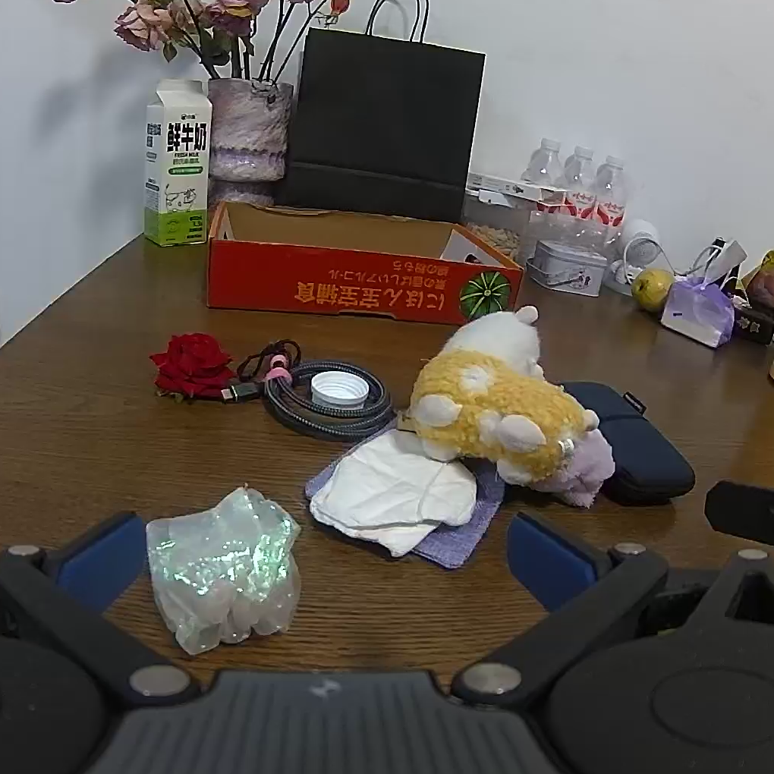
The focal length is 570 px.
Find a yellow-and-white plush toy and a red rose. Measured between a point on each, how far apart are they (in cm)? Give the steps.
Yellow-and-white plush toy: at (483, 399), depth ~ 30.0 cm
Red rose: at (193, 368), depth ~ 38.1 cm
Difference across the image ~ 17.8 cm
Depth difference = 38.1 - 30.0 = 8.1 cm
Straight-line distance = sqrt(difference across the image**2 + depth difference**2) = sqrt(17.8**2 + 8.1**2) = 19.6 cm
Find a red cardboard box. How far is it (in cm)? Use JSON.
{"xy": [323, 262], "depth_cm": 53.9}
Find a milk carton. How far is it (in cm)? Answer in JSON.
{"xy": [180, 114], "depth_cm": 67.8}
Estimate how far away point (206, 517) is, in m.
0.212
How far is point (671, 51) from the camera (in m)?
0.737
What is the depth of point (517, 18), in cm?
74.0
